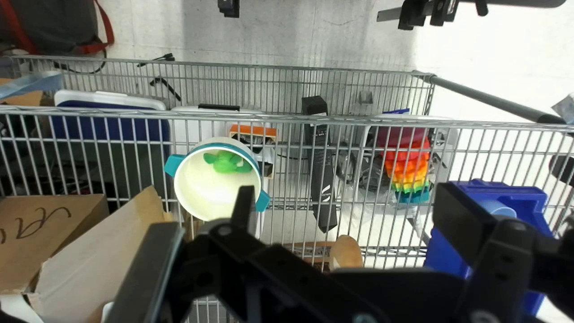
Q1. What's the depth of point (102, 99) in this frame?
A1. 935 millimetres

Q2. the camera and point (468, 116) more than 1900 millimetres apart?
A2. no

Q3. Need the closer of point (544, 257) and point (71, 215) to the camera.
A3. point (544, 257)

Q4. Point (102, 99) from point (71, 215), distance?
A4. 563 millimetres

Q5. Of the two, point (426, 172) and point (114, 287), which is closest to the camera?
A5. point (114, 287)

Q6. Let me know the depth of point (429, 61).
A6. 1231 millimetres

